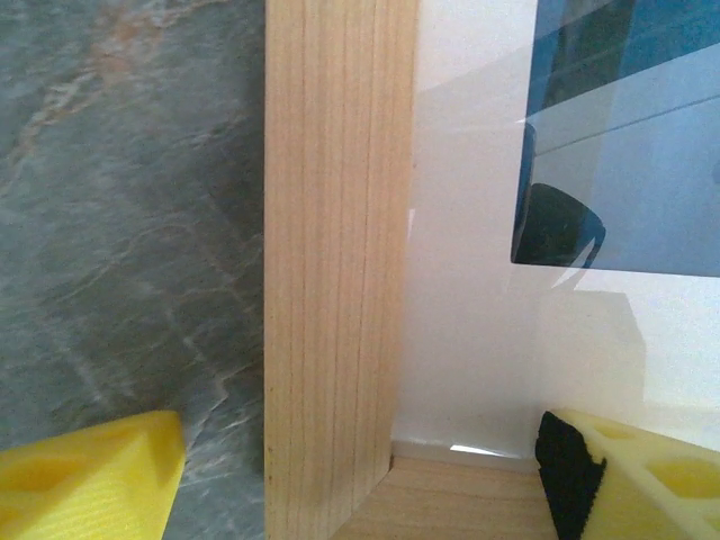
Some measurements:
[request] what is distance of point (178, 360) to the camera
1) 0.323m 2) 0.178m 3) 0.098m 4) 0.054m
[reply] 3) 0.098m
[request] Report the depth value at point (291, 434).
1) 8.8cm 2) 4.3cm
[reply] 1) 8.8cm
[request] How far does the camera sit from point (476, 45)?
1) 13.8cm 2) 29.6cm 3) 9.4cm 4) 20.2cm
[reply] 3) 9.4cm
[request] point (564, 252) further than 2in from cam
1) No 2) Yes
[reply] 2) Yes
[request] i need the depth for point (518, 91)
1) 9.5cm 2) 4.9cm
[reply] 1) 9.5cm
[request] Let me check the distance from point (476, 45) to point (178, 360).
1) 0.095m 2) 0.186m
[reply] 1) 0.095m
